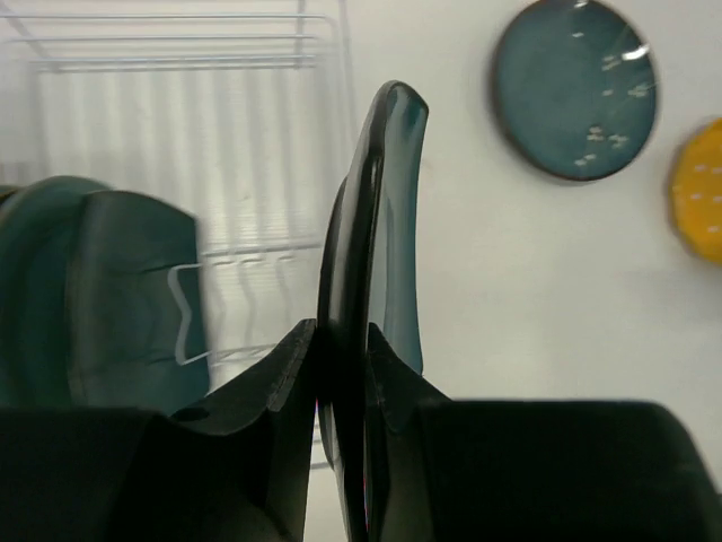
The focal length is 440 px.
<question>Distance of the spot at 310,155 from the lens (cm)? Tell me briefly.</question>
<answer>Maybe 47.0 cm.</answer>
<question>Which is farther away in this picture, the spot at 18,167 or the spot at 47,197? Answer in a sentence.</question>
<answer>It would be the spot at 18,167.</answer>
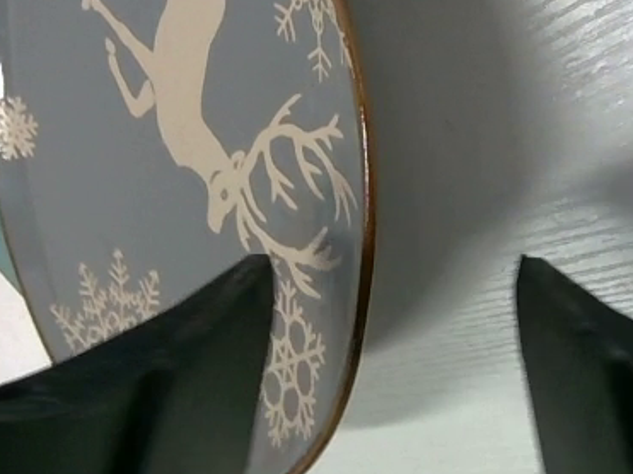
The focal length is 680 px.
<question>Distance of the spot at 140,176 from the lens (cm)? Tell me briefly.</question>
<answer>Maybe 21.9 cm.</answer>
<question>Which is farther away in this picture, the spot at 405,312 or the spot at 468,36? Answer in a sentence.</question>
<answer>It would be the spot at 405,312.</answer>
